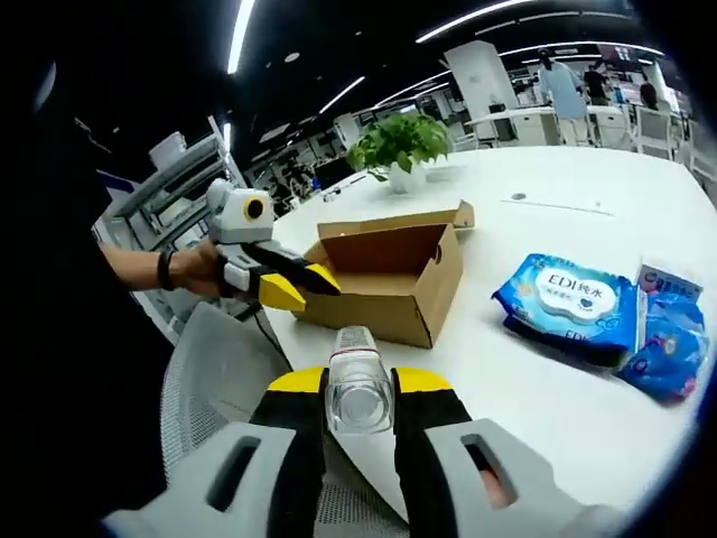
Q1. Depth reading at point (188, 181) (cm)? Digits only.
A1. 272

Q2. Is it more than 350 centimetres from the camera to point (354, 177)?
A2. No.

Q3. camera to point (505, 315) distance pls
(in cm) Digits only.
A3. 25

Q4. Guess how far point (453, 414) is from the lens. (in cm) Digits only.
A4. 6

